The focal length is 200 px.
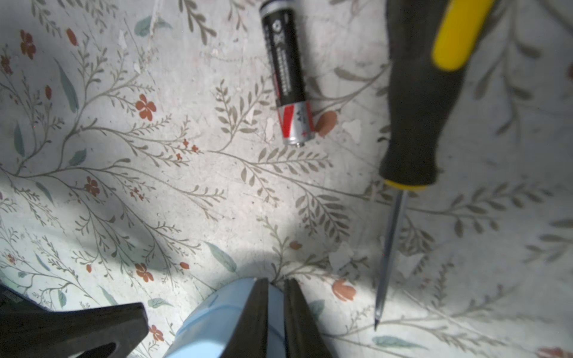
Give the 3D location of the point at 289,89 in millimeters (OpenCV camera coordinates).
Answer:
(4, -29, 74)

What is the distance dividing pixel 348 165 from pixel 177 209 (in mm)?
108

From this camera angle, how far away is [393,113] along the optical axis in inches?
2.58

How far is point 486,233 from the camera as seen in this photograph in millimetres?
78

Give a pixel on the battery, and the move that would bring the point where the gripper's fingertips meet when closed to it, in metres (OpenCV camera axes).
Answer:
(287, 73), offset (0.003, -0.085, -0.022)

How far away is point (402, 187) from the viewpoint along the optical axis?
0.069 m

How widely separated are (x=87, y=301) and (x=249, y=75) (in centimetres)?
28.1

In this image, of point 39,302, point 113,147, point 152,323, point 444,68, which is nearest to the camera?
point 444,68

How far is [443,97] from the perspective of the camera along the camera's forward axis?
0.056 metres

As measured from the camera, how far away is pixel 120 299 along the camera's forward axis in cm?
18.9

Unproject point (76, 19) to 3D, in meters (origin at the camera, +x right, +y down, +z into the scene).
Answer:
(-0.116, -0.084, 0.116)

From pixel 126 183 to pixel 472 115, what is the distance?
18.8 centimetres

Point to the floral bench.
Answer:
(155,185)

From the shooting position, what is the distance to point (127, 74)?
0.114 m

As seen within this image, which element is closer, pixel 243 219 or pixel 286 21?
pixel 286 21

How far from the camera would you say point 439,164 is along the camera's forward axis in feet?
0.251

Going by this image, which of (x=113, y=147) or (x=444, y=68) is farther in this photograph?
(x=113, y=147)

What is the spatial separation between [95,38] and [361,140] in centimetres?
15.4

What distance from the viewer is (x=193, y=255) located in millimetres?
138
